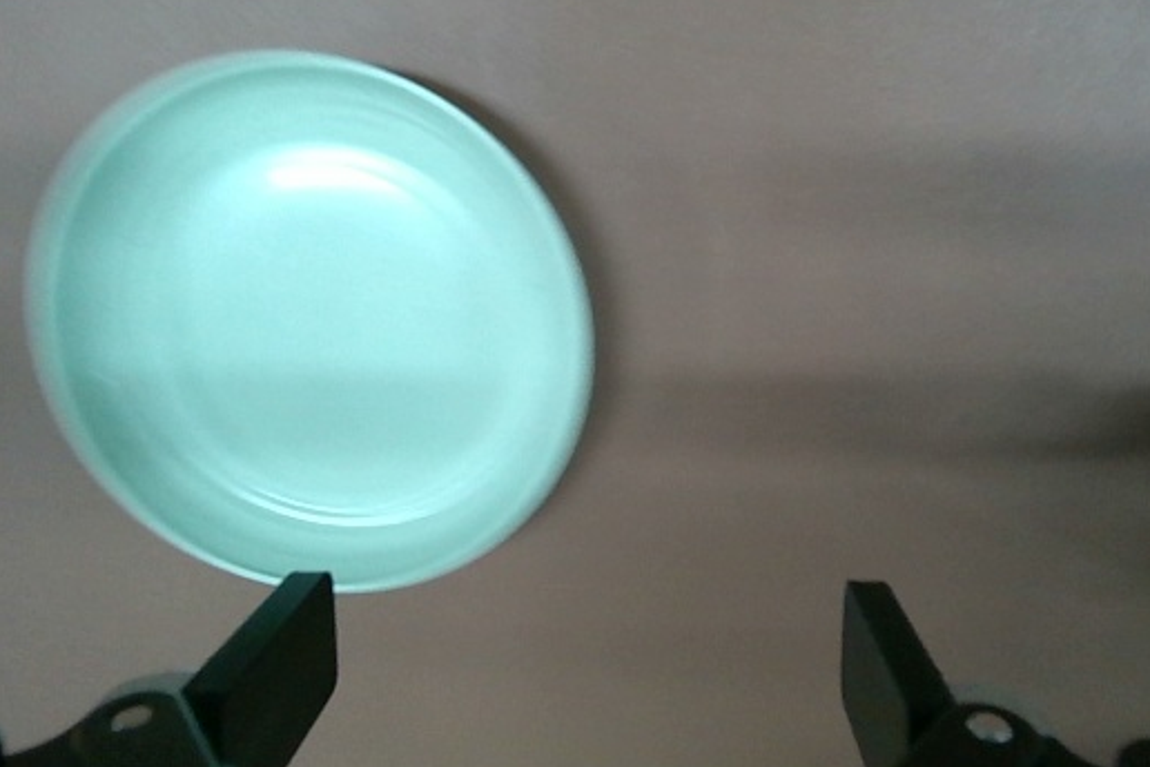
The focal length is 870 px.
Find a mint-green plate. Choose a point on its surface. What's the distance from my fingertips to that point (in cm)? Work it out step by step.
Where the fingertips would meet: at (590, 628), depth ≈ 16.4 cm
Mint-green plate: at (313, 324), depth ≈ 33.0 cm
Forward = object depth - fingertip depth = 33.0 - 16.4 = 16.6 cm
Right of the fingertips ≈ -11.6 cm
Down from the fingertips ≈ -5.4 cm
Straight-line distance = sqrt(forward^2 + right^2 + down^2) = sqrt(16.6^2 + (-11.6)^2 + (-5.4)^2) = 21.0 cm
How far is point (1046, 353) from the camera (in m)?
0.330
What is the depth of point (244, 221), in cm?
32.2
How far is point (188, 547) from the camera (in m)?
0.324
